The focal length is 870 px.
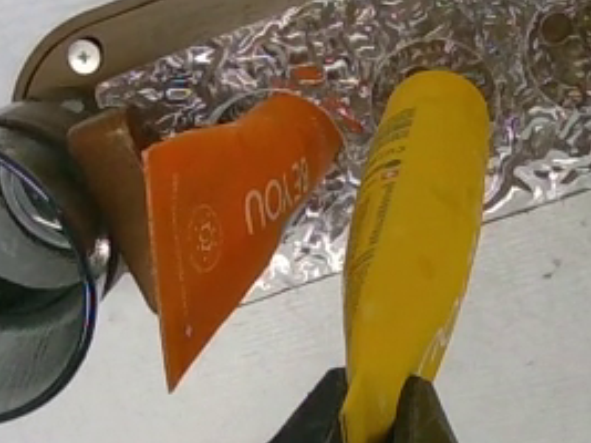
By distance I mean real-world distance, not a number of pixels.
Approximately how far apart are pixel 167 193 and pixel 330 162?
0.091 m

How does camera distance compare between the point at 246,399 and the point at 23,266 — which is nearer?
the point at 23,266

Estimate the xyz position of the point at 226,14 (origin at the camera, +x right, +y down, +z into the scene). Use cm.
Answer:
(-2.2, -7.0, 30.9)

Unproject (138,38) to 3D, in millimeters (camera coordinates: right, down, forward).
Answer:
(-53, -62, 316)

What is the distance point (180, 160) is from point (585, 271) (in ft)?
0.748

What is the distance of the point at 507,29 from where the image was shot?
0.761 ft

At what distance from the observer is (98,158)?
0.817 ft

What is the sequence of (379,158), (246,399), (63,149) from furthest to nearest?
(246,399)
(63,149)
(379,158)

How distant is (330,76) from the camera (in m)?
0.242

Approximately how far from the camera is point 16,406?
238mm

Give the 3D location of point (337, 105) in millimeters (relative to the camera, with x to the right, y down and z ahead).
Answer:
(12, -32, 244)

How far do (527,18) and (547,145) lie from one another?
0.035 m

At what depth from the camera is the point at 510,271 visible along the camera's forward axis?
0.350m

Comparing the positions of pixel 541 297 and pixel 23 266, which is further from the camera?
pixel 541 297

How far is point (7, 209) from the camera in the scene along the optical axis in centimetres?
32.8

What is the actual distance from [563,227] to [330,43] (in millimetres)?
149

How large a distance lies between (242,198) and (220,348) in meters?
0.197

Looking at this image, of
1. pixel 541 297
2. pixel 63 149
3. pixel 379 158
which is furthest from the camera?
pixel 541 297

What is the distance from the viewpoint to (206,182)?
0.589 feet

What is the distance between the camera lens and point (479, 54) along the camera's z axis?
0.772 feet

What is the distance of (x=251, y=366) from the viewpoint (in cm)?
38.1

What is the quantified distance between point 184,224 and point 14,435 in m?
0.278
